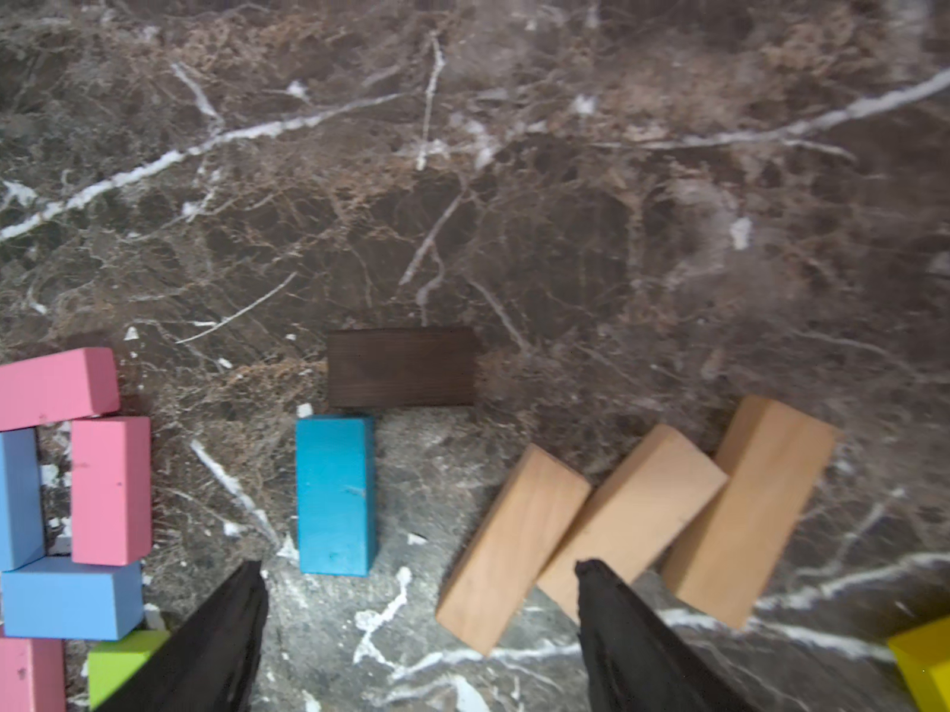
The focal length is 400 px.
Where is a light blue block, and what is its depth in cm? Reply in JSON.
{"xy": [61, 599], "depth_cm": 18.1}
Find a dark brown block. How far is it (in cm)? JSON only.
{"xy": [389, 366], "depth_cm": 16.0}
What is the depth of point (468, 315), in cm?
17.0
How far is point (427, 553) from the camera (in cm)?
17.3
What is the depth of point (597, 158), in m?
0.162
